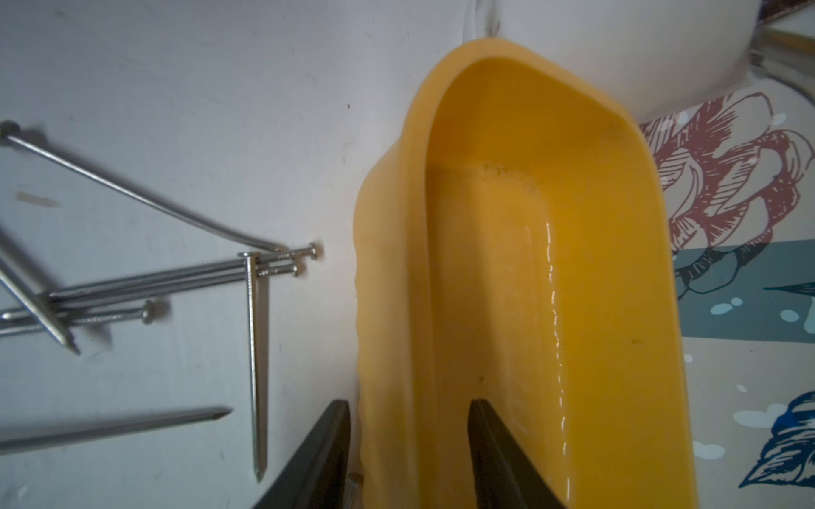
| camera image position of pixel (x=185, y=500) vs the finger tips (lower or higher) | lower |
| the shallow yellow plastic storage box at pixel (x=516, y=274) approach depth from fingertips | 9cm |
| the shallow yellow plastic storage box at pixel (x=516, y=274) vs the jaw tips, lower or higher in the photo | higher |
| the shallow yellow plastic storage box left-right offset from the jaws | 7cm to the right |
